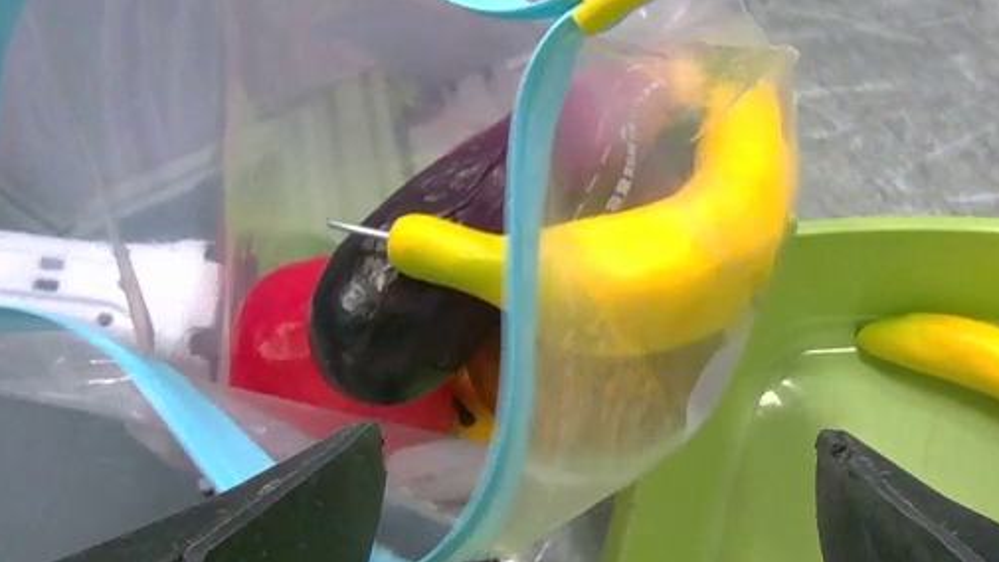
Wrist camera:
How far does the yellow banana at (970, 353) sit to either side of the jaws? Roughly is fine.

right 7 in

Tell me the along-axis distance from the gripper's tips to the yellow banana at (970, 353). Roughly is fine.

7 in

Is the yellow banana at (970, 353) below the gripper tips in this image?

no

